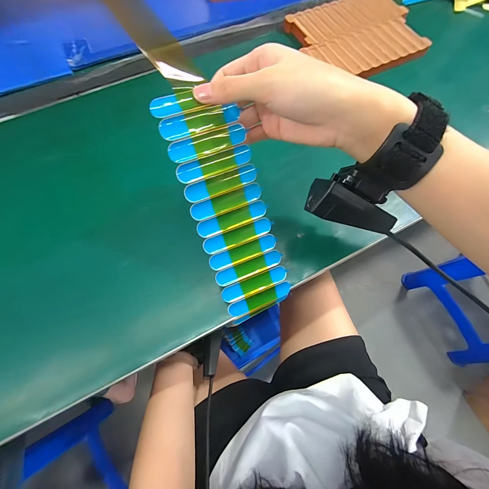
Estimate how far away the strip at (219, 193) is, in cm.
21.0
